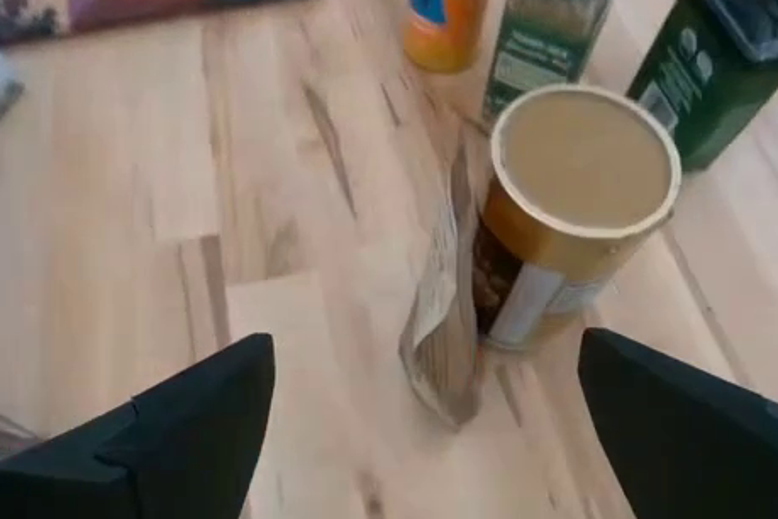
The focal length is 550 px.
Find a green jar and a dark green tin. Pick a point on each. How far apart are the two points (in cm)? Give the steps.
Green jar: at (555, 31), depth ≈ 24.4 cm
Dark green tin: at (716, 56), depth ≈ 24.2 cm
Difference across the image ≈ 7.2 cm
Depth difference = 24.4 − 24.2 = 0.2 cm
Straight-line distance = √(difference across the image² + depth difference²) = √(7.2² + 0.2²) = 7.2 cm
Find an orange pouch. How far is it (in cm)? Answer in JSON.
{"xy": [441, 319], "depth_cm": 17.2}
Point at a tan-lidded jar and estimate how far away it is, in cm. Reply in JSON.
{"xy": [580, 209], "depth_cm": 16.0}
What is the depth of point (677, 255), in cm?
27.6
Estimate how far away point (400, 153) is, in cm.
30.3
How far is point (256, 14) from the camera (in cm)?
35.1
